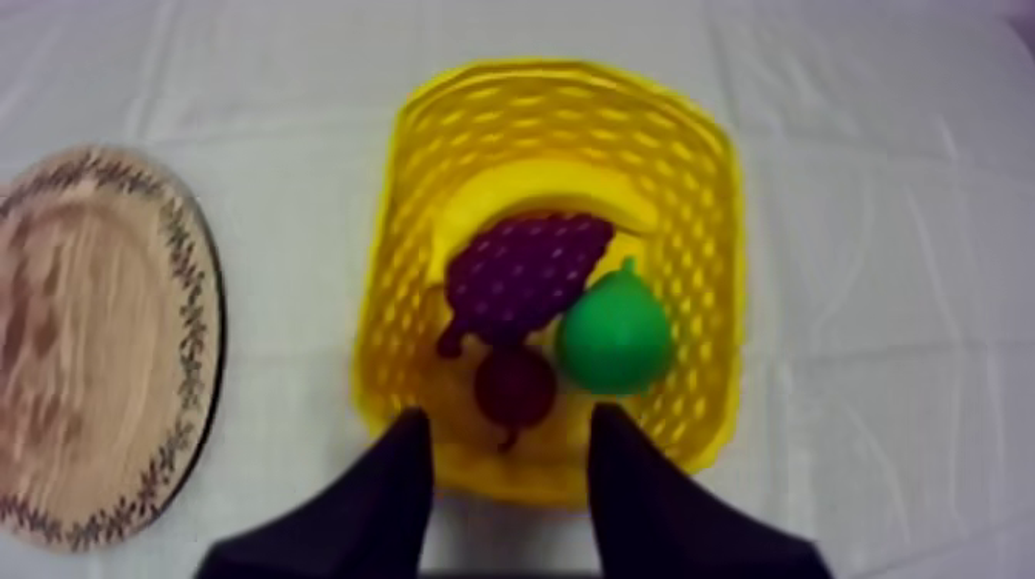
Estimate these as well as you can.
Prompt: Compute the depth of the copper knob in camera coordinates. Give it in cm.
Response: Not in frame.

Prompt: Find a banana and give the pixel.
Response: (524,197)

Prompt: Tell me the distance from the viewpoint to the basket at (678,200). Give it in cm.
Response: 35.4 centimetres.

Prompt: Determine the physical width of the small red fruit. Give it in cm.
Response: 4.8 centimetres.

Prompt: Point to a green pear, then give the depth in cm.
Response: (612,336), 31.4 centimetres

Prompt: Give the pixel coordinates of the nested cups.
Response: No nested cups in view.

